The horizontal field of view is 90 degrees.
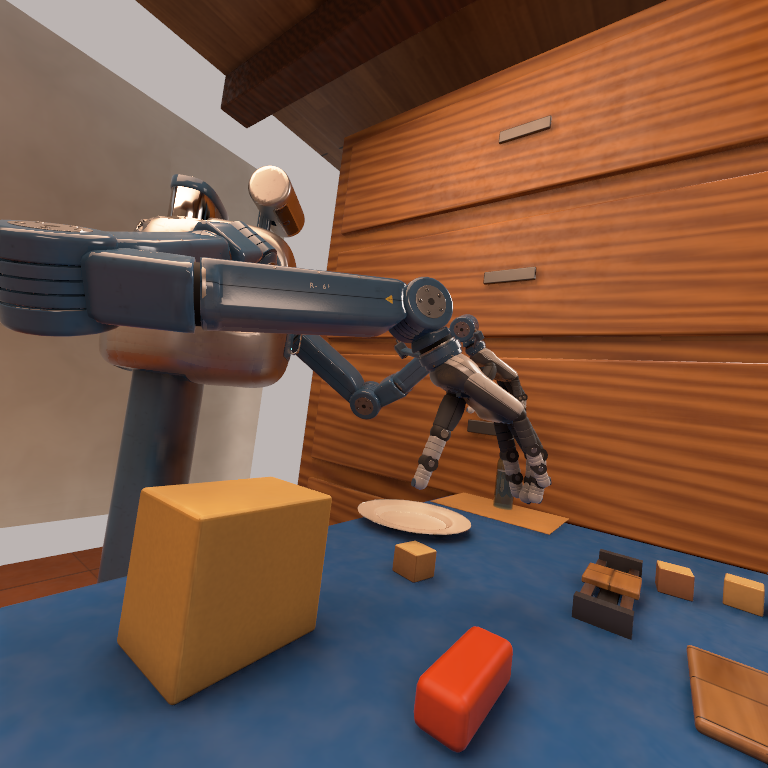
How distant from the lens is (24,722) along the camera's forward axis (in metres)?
0.296

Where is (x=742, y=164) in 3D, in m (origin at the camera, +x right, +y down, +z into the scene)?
(1.060, -0.649, 1.138)

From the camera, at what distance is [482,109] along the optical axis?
5.412ft

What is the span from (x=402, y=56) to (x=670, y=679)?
9.274 feet

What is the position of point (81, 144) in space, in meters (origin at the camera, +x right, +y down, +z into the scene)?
(-2.078, -1.645, 2.644)

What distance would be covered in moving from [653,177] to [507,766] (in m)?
1.586

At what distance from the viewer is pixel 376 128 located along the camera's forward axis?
204.4cm

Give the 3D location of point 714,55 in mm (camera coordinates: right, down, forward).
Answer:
(1022, -1016, 1190)

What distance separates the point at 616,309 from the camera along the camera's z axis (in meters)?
1.262

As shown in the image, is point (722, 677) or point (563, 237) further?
point (563, 237)

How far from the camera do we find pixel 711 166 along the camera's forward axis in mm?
1181

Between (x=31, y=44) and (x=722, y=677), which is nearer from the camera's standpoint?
(x=722, y=677)

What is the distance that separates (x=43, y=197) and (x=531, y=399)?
10.579 feet

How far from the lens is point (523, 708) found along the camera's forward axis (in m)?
0.375

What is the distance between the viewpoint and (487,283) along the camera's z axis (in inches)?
60.02

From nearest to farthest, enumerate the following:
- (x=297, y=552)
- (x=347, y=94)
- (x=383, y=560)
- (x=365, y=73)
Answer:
(x=297, y=552) → (x=383, y=560) → (x=365, y=73) → (x=347, y=94)

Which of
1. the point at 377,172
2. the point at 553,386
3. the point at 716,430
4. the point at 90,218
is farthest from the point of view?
the point at 90,218

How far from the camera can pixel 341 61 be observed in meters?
2.013

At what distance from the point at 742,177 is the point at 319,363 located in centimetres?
138.8

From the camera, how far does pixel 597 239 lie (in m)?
1.321

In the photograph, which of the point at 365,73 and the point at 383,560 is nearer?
the point at 383,560

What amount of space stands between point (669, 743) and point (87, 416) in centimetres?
340.2

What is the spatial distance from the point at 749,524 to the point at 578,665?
3.050 feet
